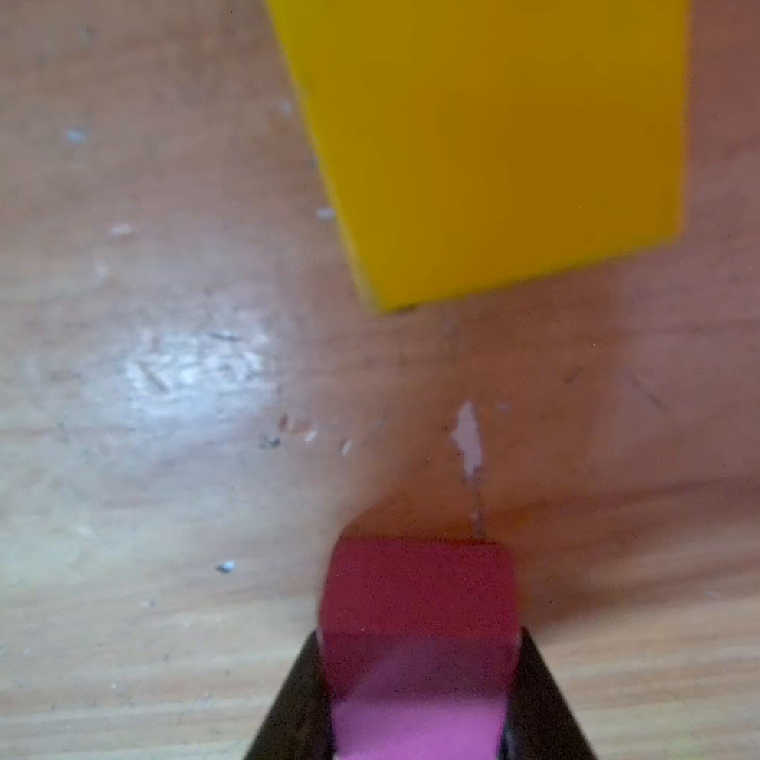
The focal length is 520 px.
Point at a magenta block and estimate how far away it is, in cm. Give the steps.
Location: (417, 620)
Edges: (326, 675), (510, 683)
Span in pixels = √((510 - 326)² + (683 - 675)²) = 184 px
Actual span ≈ 2.8 cm
Distance from the camera = focal length × actual span / span in pixels = 520 × 2.8 / 184 = 7.9 cm
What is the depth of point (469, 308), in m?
0.06
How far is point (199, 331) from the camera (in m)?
0.07
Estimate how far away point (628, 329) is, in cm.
6.5
